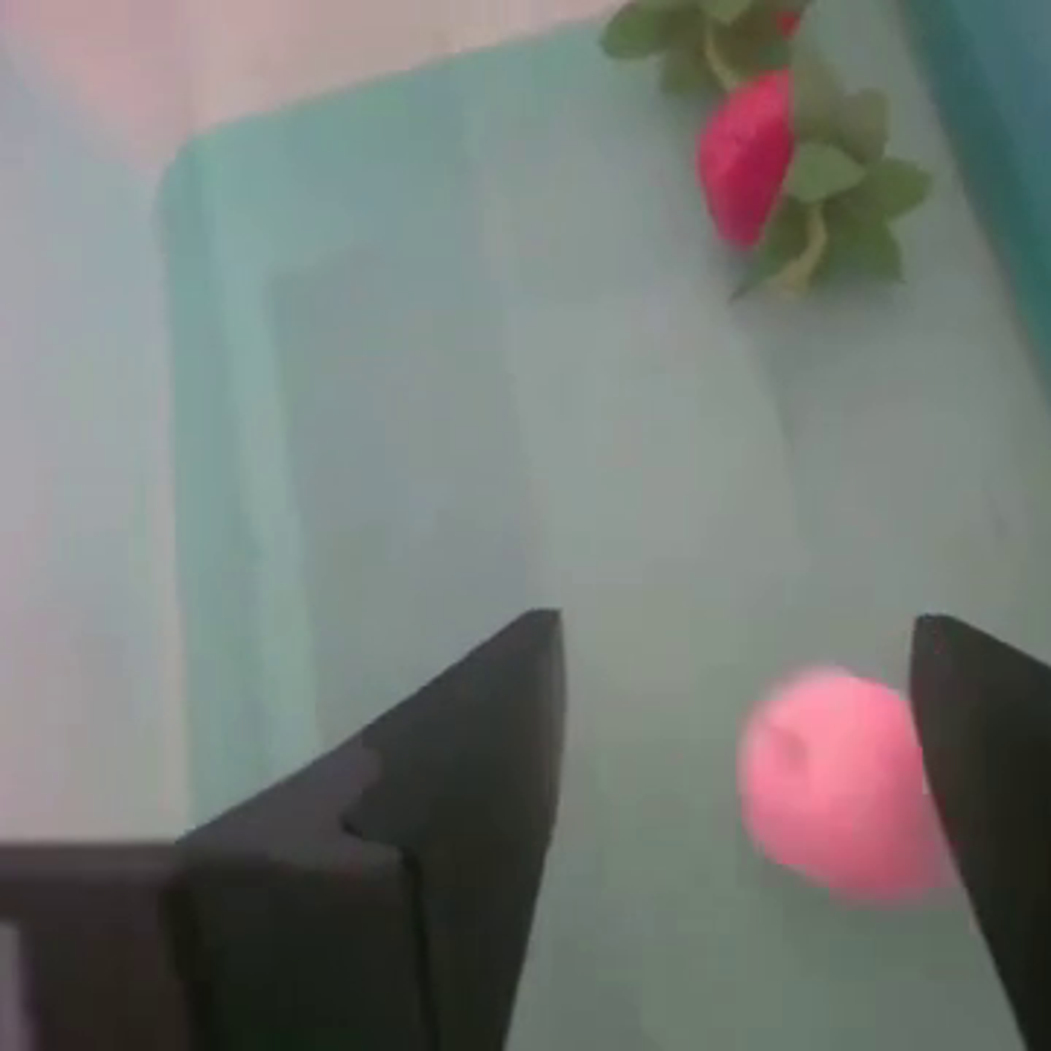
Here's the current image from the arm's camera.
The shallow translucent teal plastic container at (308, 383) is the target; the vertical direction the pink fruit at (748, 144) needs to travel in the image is down.
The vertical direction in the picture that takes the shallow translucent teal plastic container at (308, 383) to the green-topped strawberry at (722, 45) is up.
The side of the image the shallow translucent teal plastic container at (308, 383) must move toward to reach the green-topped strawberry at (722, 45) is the right.
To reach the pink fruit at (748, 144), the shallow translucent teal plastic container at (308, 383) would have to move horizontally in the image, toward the right.
